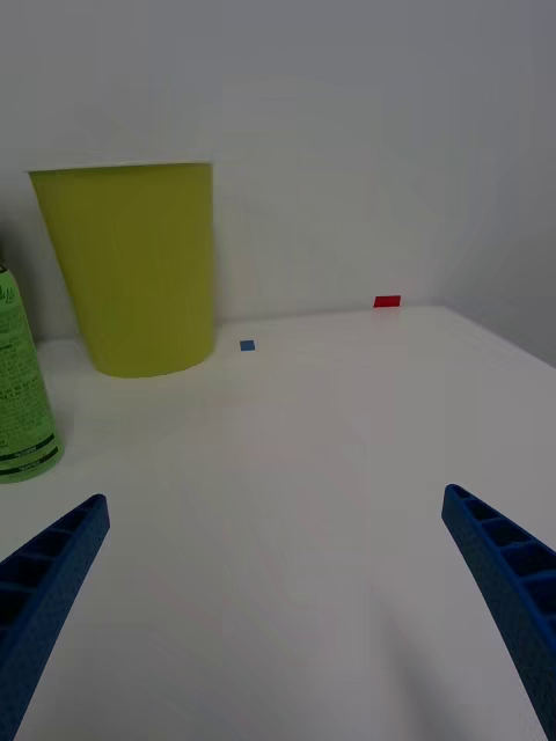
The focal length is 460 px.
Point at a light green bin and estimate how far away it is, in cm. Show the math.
Pixel: (132, 269)
Edge pixels: (120, 167), (130, 377)
Apparent size = √((130 - 120)² + (377 - 167)²) = 210 px
True size ≈ 22.8 cm
Depth = focal length × true size / apparent size = 460 × 22.8 / 210 = 49.9 cm
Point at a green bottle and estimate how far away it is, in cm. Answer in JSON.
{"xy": [21, 382], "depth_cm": 33.6}
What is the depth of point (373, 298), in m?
0.719
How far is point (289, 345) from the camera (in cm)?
60.4
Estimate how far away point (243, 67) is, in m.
0.550
